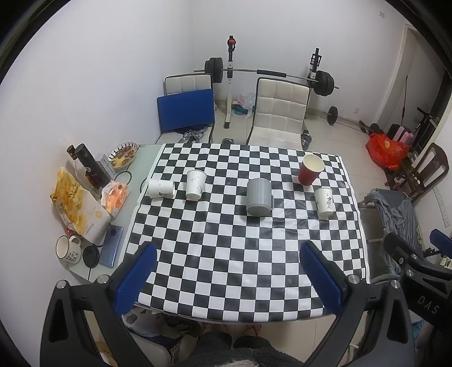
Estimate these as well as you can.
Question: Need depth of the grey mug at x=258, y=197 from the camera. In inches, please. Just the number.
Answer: 22.2

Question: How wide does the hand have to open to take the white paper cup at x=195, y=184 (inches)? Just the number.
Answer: 2.8

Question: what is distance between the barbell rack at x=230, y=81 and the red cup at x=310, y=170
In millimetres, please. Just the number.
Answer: 1853

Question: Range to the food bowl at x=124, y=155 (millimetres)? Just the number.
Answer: 750

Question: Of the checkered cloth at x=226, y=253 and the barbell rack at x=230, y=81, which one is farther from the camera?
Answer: barbell rack

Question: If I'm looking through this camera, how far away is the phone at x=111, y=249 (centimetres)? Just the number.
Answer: 49.3

